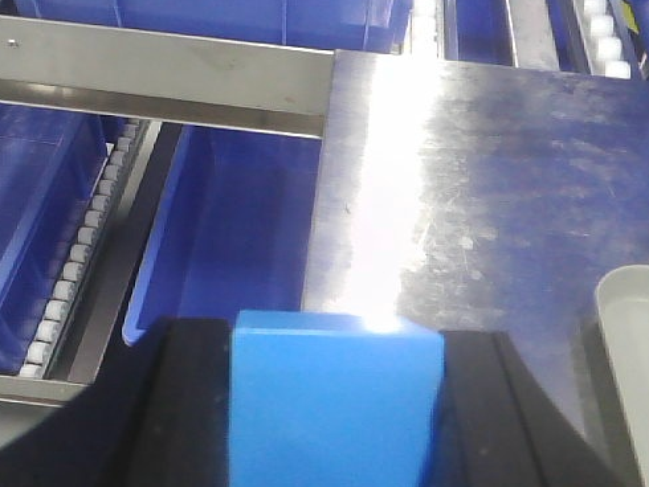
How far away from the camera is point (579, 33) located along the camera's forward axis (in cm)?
64.6

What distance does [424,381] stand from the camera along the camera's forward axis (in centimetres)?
10.2

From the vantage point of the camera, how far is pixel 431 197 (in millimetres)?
405

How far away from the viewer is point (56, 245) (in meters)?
1.005

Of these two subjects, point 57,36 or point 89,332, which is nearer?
point 57,36

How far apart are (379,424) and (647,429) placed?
0.815 feet

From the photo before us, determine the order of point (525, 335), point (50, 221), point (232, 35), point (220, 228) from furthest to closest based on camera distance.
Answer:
1. point (220, 228)
2. point (50, 221)
3. point (232, 35)
4. point (525, 335)

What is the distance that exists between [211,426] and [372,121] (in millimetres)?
386

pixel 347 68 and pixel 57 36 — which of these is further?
pixel 57 36

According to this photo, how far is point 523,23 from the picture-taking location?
1.864 feet

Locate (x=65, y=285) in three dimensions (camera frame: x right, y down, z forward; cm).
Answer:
(-41.3, 6.6, 104.2)

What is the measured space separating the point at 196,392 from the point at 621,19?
651 mm

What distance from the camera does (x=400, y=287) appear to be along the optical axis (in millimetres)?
353

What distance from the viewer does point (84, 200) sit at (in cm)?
111.7

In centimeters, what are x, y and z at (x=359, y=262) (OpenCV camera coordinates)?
(1.9, 1.1, 36.3)

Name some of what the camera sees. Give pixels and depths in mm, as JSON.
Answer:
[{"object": "blue block", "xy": [333, 433], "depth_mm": 101}, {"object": "steel table", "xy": [502, 170], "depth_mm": 429}]

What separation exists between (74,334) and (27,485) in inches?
39.87

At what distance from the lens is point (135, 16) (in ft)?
1.739
